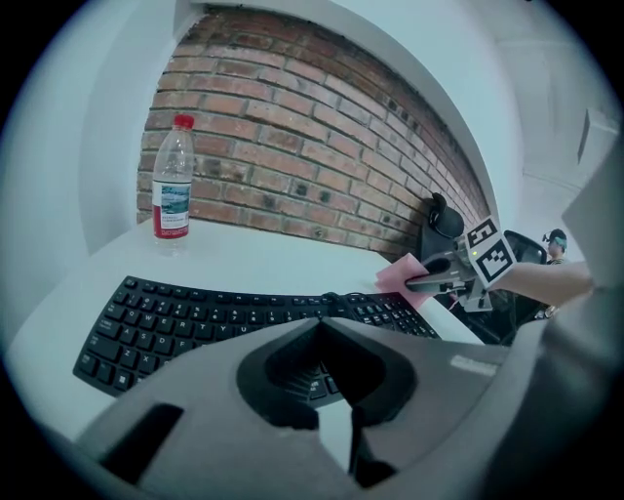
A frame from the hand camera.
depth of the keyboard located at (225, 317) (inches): 5
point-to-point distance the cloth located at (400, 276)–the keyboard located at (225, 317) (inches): 11
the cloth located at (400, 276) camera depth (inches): 10
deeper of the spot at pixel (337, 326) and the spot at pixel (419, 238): spot at pixel (419, 238)
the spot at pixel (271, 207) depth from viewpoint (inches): 17
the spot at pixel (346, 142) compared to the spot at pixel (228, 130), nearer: spot at pixel (228, 130)
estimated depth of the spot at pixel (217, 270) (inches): 8
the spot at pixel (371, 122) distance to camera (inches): 15
